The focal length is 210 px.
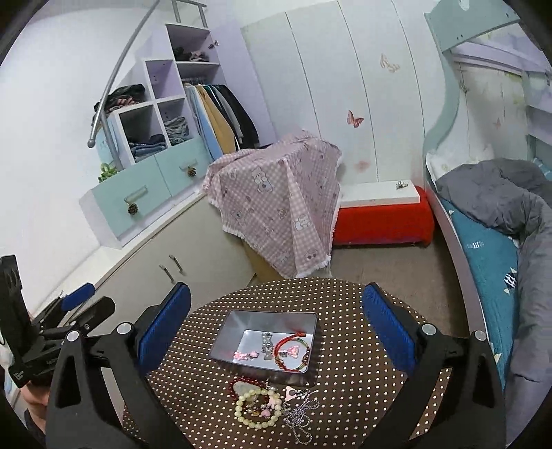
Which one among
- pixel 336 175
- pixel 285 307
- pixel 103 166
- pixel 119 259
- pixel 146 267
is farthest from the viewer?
pixel 336 175

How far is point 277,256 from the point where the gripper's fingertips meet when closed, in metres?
1.043

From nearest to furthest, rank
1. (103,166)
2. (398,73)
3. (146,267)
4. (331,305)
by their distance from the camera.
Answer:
(331,305) → (146,267) → (103,166) → (398,73)

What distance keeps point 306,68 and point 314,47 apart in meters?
0.181

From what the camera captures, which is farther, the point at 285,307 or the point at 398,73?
the point at 398,73

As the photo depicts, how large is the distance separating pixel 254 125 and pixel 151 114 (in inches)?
30.31

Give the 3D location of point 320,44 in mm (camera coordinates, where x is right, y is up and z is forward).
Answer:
(310, 1240, 1046)

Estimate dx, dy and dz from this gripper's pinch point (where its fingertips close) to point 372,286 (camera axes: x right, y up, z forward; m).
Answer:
(0.049, 0.004, -0.029)

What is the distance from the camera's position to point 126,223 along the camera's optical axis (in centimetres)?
75.9

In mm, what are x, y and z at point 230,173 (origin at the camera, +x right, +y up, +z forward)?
(-225, 258, 1042)

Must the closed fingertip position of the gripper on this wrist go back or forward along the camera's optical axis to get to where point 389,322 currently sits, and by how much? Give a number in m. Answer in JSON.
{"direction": "back", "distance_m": 0.053}

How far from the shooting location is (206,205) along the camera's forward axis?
1.075 meters

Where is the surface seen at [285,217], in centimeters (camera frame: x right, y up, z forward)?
(5.1, 3.8, 102.1)

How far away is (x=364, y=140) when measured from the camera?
1.342m

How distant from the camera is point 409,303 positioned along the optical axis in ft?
3.100

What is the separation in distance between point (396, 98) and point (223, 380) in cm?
163.4

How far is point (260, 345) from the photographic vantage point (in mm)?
316

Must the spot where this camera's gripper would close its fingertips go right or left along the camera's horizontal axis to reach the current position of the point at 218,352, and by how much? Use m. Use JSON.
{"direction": "left", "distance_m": 0.085}

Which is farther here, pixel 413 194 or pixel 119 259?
pixel 413 194

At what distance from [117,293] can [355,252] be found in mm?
1431

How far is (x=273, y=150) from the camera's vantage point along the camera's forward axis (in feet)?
3.753

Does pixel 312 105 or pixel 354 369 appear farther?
pixel 312 105

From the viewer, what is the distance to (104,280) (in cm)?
57.2

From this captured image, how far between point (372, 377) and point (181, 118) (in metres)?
1.384

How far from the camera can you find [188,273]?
0.948 meters

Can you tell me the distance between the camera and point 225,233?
1.197m

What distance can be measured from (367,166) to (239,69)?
120.4 centimetres
